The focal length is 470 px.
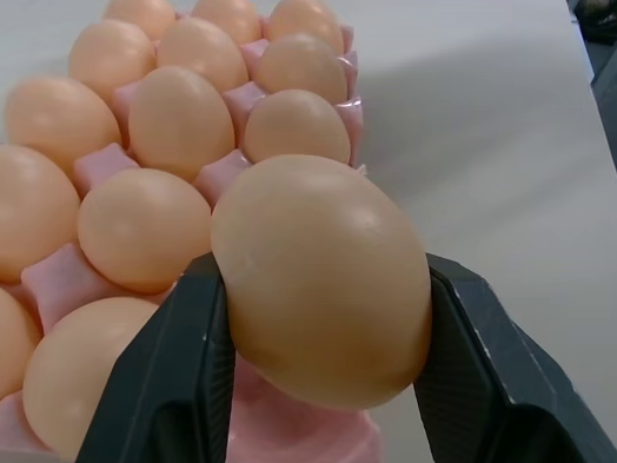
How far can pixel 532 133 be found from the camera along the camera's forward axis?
0.245 metres

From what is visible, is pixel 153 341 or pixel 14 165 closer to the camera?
pixel 153 341

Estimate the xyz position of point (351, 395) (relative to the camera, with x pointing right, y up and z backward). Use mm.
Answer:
(7, -28, -79)

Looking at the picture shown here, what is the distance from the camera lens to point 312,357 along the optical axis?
2.98 inches

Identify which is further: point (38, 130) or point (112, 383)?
point (38, 130)

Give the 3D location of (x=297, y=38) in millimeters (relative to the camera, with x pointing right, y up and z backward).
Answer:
(-5, 86, -205)

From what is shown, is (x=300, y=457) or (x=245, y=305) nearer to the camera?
(x=245, y=305)

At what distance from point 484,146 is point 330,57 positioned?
0.299 feet

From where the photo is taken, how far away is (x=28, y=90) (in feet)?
0.527

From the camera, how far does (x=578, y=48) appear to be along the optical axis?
12.20 inches

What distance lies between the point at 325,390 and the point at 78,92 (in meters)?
0.146

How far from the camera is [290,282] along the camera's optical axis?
0.248 ft

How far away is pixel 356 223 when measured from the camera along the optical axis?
7.9cm

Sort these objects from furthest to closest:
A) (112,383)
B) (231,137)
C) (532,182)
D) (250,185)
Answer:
1. (532,182)
2. (231,137)
3. (250,185)
4. (112,383)

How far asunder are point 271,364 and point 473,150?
18.8cm

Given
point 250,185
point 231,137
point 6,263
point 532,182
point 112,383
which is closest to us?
point 112,383

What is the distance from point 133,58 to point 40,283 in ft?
0.369

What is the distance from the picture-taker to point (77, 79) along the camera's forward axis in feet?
0.613

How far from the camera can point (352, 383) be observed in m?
0.077

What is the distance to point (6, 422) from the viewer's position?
0.353 ft

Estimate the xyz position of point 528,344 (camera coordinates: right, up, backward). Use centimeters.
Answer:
(3.2, -1.6, -6.8)

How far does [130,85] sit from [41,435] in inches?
5.21

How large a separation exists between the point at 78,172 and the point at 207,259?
3.60 inches
